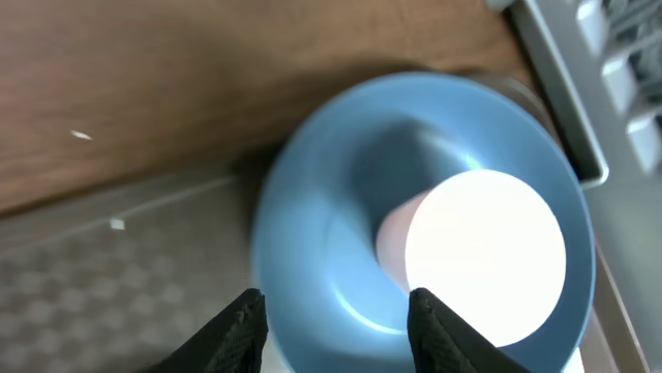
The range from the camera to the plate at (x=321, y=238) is 21.5 centimeters.
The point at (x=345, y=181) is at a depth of 22.3 centimeters.
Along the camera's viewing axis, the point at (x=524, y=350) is 20.0 centimeters out.
